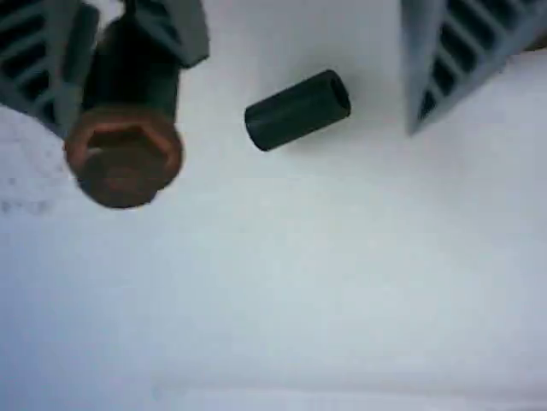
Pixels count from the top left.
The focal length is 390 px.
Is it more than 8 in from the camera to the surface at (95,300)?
Yes.
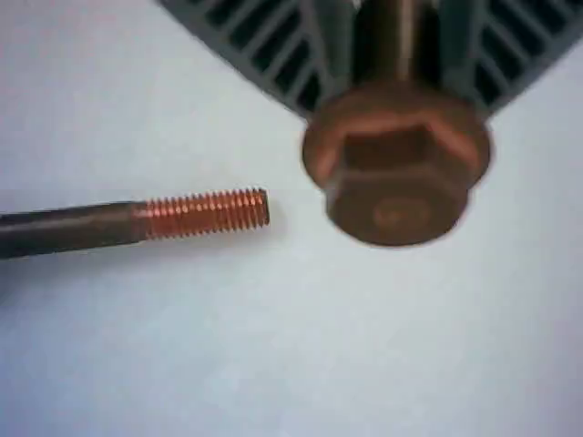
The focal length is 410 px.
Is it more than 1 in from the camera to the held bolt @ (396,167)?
Yes.
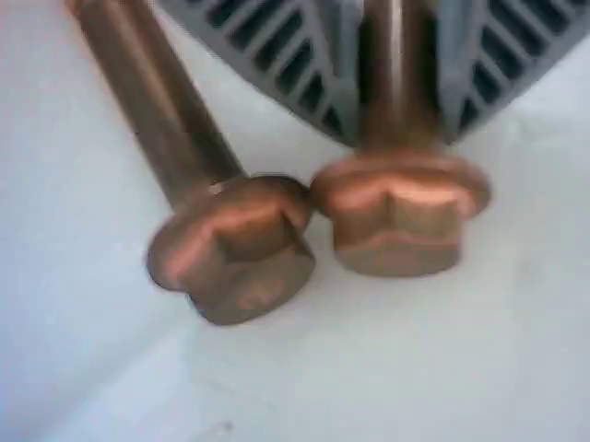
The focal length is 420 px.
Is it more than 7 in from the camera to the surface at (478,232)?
No.
